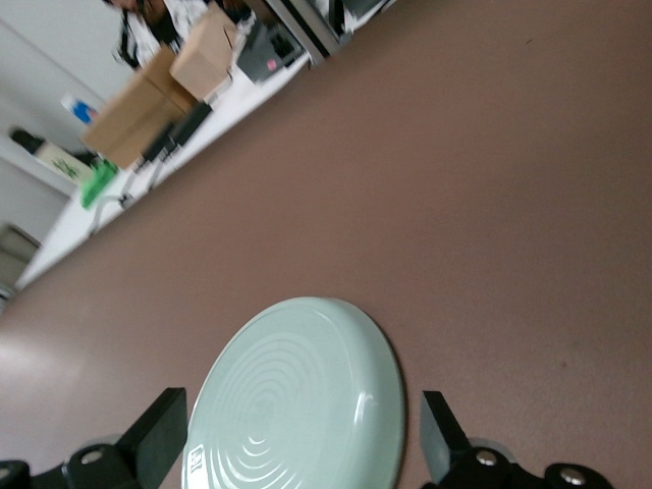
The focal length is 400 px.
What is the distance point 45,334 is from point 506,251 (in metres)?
0.823

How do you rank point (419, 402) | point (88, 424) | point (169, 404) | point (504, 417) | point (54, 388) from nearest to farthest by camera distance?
point (169, 404), point (504, 417), point (419, 402), point (88, 424), point (54, 388)

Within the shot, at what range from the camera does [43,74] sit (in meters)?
2.141

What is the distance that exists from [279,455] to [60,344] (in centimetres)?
58.5

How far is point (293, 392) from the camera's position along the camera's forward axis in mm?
249

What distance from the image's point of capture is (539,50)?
305mm

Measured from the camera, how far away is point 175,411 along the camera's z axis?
0.139 metres

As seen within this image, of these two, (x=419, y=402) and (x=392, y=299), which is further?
(x=392, y=299)

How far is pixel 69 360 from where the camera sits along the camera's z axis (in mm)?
585

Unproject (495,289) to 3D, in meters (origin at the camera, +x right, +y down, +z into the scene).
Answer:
(0.095, 0.023, 0.224)

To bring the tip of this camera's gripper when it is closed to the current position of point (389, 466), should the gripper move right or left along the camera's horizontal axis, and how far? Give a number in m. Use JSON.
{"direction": "right", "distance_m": 0.042}

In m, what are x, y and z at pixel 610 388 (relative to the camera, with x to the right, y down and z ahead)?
(0.120, 0.060, 0.167)

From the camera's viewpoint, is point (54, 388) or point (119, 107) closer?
point (54, 388)

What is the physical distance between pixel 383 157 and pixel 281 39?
0.400 m

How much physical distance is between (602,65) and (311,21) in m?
0.386

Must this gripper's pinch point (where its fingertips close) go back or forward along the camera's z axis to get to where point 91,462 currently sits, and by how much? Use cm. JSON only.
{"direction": "back", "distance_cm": 6.3}

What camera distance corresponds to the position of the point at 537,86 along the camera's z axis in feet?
0.939

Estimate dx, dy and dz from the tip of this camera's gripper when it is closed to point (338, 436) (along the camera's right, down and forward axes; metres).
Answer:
(0.015, 0.039, 0.047)

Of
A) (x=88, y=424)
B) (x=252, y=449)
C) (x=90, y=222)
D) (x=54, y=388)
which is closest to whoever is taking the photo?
(x=252, y=449)

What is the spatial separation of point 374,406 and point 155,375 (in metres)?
0.288

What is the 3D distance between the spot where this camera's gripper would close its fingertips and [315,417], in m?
0.073

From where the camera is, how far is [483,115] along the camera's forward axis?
0.306 m

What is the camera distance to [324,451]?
0.213 metres

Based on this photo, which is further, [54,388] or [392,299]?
[54,388]

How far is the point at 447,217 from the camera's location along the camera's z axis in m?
0.275

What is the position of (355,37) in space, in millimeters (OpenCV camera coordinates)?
(36, -296, 549)

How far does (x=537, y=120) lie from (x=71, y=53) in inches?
101.36
